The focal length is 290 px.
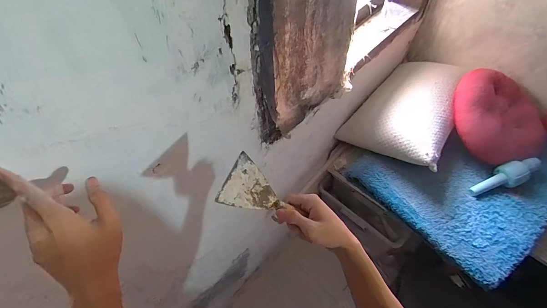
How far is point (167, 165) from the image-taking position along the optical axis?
20.61 inches

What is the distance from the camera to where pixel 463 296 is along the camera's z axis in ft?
4.316

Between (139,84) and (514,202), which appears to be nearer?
(139,84)

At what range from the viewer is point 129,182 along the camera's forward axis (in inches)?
18.89

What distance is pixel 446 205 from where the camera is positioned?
979 mm

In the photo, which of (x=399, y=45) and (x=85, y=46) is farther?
(x=399, y=45)

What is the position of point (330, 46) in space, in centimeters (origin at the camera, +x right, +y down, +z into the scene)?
(14.2, -26.6, 71.0)

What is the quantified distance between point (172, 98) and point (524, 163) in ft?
3.936

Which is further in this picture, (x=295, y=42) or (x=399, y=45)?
(x=399, y=45)

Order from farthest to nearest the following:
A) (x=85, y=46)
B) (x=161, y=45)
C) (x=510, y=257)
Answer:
(x=510, y=257)
(x=161, y=45)
(x=85, y=46)

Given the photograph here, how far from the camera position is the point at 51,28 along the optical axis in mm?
288

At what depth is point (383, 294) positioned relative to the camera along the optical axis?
440 millimetres

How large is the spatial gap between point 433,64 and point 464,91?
172mm

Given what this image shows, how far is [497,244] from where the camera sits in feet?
2.927

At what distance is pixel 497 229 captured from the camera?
912 mm

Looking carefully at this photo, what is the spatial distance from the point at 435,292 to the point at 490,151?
777 millimetres

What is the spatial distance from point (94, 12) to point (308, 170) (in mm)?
918

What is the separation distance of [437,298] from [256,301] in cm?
89.1

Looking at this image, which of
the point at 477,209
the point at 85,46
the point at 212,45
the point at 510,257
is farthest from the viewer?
the point at 477,209

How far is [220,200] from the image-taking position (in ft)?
1.388

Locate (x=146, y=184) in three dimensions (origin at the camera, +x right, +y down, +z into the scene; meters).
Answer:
(-0.228, 0.055, 0.511)

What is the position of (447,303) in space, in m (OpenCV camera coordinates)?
(0.840, 0.719, 1.378)

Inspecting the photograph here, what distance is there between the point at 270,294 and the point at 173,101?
119.4cm
